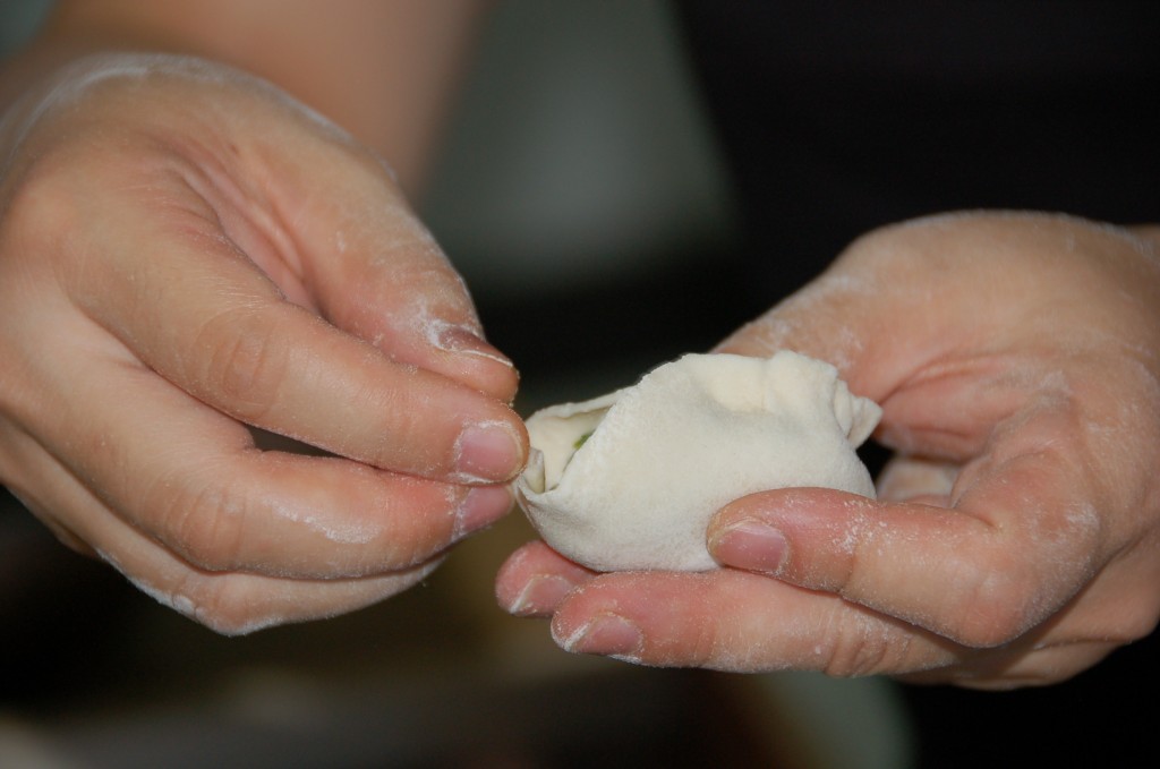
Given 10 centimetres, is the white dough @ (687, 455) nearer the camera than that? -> Nope.
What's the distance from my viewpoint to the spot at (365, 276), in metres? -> 0.265 metres.
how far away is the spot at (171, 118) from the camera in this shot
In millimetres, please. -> 272 millimetres.
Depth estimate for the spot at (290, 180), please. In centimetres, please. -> 27.5 centimetres.
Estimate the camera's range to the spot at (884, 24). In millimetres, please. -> 357 millimetres.
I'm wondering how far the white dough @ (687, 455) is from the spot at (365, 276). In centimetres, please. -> 6.3 centimetres.
